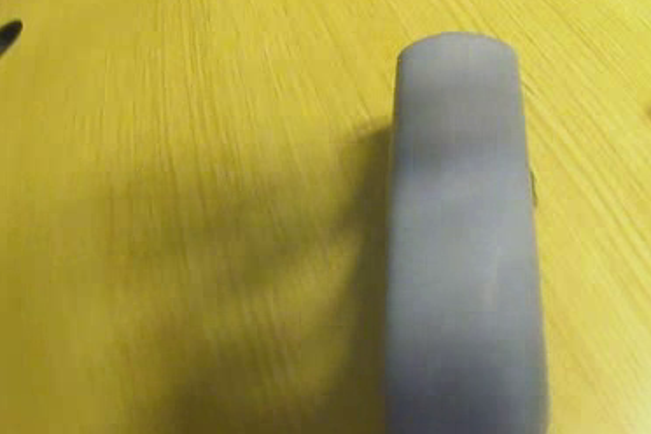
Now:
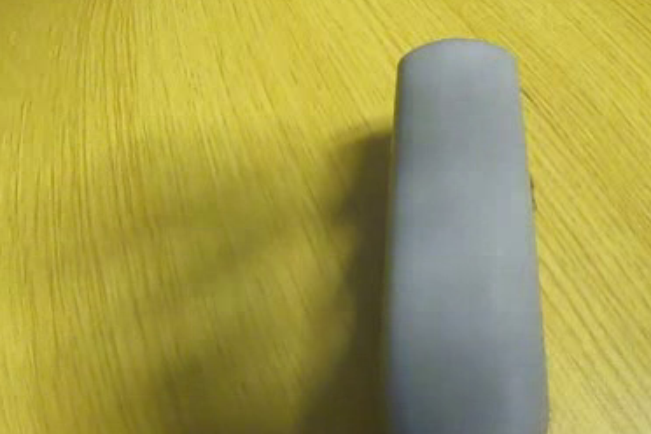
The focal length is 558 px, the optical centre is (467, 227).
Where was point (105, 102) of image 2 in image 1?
[197, 28]
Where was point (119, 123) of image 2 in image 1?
[210, 42]
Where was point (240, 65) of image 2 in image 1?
out of view
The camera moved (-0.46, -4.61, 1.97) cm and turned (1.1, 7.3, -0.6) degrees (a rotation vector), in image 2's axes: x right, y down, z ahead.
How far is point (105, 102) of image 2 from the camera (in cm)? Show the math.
Match in image 1: (197, 28)
Lens distortion: too large to triangulate
Depth ≈ 19.6 cm
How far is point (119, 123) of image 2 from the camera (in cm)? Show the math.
Match in image 1: (210, 42)
Lens distortion: too large to triangulate
Depth ≈ 19.1 cm
